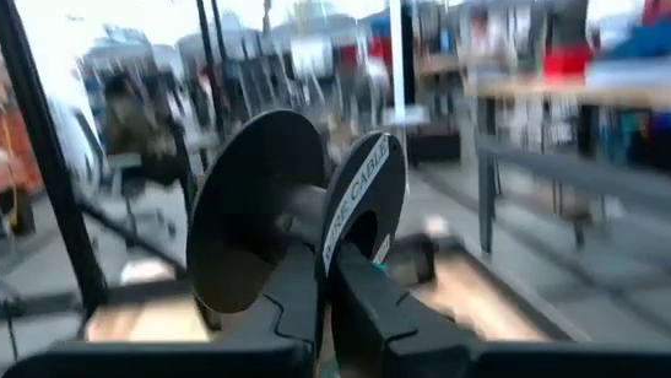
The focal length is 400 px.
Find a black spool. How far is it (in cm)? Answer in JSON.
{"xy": [266, 205], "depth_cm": 12.9}
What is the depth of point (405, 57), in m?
4.110
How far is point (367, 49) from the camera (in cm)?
411.9
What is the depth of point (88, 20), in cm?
325.4
